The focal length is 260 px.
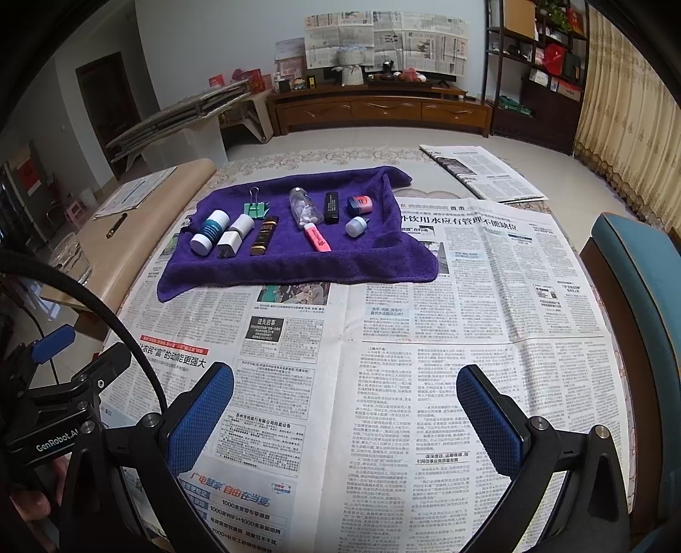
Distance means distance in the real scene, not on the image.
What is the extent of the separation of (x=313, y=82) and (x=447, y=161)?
1.771 m

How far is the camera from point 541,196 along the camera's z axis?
41.1cm

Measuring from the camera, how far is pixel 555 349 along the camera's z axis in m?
0.223

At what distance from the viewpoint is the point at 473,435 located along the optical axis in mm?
193

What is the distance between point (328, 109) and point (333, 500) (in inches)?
87.61

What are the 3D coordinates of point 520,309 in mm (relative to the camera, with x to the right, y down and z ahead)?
(209, 22, 262)

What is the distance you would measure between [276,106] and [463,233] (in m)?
2.069

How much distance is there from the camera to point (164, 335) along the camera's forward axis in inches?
11.26

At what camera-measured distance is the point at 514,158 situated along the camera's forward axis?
4.744ft

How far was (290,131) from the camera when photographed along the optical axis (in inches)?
74.89

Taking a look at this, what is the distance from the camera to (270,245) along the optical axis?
1.189 ft

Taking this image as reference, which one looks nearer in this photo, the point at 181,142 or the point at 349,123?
the point at 181,142

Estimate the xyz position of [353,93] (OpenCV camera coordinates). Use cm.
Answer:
(5.8, -154.5, 163.4)

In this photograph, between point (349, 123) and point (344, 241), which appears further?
point (349, 123)

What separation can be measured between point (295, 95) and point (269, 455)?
2231 mm

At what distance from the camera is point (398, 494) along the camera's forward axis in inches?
6.68

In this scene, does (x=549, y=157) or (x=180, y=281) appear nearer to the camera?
(x=180, y=281)

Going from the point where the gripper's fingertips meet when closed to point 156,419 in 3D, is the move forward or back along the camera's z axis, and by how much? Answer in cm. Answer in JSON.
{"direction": "back", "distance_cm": 6.9}

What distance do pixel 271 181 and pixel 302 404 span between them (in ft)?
1.235

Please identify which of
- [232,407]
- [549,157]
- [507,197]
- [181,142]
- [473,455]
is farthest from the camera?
[549,157]

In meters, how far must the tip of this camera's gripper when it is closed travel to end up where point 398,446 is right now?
0.129

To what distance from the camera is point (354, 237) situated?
356 mm

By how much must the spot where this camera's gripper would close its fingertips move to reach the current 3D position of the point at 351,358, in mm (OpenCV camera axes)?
(5, 31, 125)

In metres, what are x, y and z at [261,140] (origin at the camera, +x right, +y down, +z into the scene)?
(-0.681, -1.227, 1.807)

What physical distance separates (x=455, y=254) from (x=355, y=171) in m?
0.222

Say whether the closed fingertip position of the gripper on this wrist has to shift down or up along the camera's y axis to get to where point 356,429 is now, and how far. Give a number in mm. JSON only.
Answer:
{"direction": "down", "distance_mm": 87}

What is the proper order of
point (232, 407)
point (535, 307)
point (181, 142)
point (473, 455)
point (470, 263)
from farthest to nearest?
point (181, 142)
point (470, 263)
point (535, 307)
point (232, 407)
point (473, 455)
